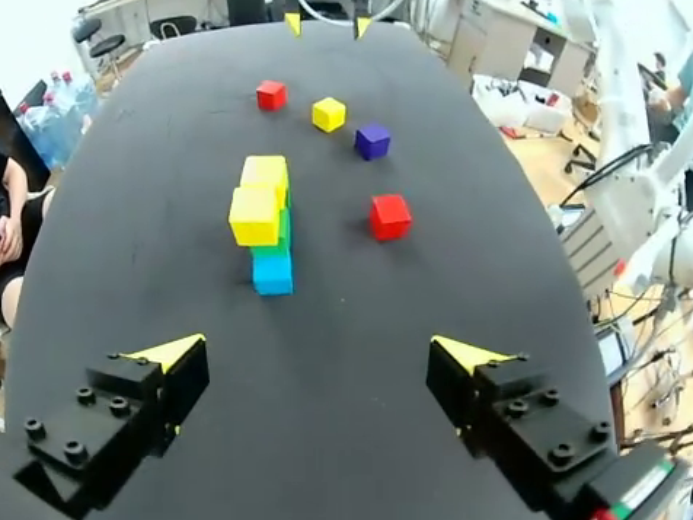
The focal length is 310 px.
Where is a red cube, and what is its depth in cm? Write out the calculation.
Position in the image: (392, 219)
Edges: (390, 195), (390, 239)
Size in the image = 239 - 195 = 44 px
Actual size ≈ 4.2 cm
Depth = focal length × actual size / size in the image = 310 × 4.2 / 44 = 29.6 cm
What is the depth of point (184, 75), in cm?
49.4
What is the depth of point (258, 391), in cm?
21.7
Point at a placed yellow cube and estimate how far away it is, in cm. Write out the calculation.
Position in the image: (265, 171)
Edges: (240, 182), (287, 182)
Size in the image = 287 - 240 = 47 px
Actual size ≈ 3.4 cm
Depth = focal length × actual size / size in the image = 310 × 3.4 / 47 = 22.4 cm
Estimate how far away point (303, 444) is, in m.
0.19
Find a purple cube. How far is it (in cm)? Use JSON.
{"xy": [371, 139], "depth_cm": 33.6}
